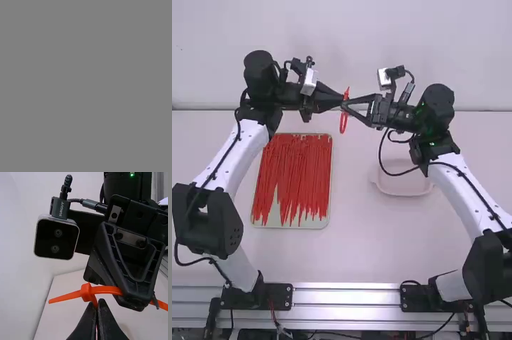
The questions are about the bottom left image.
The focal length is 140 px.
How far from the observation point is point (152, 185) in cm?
77.0

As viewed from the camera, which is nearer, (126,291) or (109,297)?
(126,291)

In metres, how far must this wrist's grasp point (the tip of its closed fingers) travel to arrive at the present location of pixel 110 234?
0.06

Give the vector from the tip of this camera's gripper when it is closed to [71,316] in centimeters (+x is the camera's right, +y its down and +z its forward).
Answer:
(-6.4, 24.4, 54.1)

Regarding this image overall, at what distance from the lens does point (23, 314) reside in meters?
0.59

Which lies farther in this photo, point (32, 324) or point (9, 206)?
point (9, 206)

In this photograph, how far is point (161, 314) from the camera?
0.51 m

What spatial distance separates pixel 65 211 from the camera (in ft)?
0.46

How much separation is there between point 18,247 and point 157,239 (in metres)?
0.69

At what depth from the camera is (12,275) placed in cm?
59.4

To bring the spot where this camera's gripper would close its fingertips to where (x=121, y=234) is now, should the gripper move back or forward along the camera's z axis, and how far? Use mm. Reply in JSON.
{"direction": "forward", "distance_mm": 29}

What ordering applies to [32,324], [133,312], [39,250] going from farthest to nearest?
1. [32,324]
2. [133,312]
3. [39,250]

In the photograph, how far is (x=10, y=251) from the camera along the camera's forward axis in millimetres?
622

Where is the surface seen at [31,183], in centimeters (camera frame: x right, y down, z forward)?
(-28.7, -40.0, 78.1)

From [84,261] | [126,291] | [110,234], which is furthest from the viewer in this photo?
[84,261]

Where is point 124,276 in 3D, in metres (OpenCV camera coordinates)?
(0.025, 0.013, 0.082)

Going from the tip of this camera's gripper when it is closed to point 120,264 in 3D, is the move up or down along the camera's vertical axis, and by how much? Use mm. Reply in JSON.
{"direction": "up", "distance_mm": 30}

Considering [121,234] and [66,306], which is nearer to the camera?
[121,234]

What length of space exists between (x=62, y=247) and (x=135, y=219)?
78 millimetres

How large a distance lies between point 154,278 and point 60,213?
0.11m

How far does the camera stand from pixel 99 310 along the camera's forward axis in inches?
2.96

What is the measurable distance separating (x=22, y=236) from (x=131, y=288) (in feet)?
2.55

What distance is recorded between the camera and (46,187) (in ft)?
2.59

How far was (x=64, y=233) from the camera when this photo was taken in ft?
0.46

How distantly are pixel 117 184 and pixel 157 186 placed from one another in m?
0.75

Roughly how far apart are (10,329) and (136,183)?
22.99 inches

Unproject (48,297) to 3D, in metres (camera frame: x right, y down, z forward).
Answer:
(-0.206, 0.243, 0.816)
